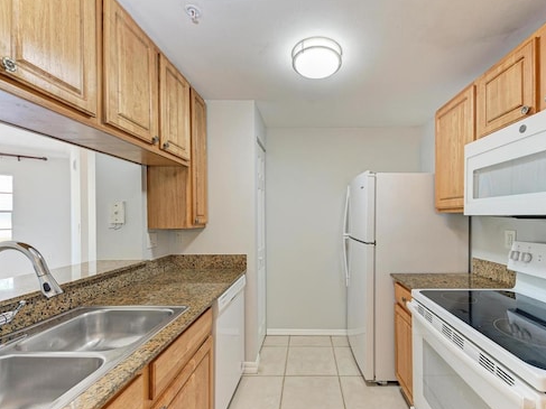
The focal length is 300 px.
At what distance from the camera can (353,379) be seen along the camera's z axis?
231cm

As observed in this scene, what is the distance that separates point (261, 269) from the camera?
2.93 metres

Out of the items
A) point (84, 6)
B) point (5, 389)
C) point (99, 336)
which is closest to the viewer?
point (5, 389)

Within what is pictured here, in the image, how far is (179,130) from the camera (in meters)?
2.06

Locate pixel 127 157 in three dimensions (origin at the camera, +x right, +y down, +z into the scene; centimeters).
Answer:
(-90, -29, 199)

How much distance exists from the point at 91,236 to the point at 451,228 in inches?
104

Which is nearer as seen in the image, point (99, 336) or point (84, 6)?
point (84, 6)

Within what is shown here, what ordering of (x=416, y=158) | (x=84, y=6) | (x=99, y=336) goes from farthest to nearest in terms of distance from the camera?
(x=416, y=158) → (x=99, y=336) → (x=84, y=6)

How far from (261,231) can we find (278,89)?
133 cm

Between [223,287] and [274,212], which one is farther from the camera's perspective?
[274,212]

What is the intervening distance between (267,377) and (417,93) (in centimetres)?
256

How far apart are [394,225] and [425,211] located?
27 cm

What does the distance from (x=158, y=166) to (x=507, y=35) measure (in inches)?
90.1

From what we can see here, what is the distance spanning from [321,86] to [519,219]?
1.56 metres

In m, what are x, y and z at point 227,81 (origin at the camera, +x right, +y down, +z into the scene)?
(-0.31, -0.87, 2.19)

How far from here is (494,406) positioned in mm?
879

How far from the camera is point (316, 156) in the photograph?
128 inches

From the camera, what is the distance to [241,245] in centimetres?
253

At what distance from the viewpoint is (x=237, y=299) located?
2187mm

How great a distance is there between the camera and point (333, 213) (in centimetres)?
322

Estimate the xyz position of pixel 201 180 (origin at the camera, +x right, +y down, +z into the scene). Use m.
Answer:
(-0.55, -0.18, 2.44)

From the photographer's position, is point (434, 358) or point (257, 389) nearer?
point (434, 358)

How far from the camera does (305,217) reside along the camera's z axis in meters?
3.26
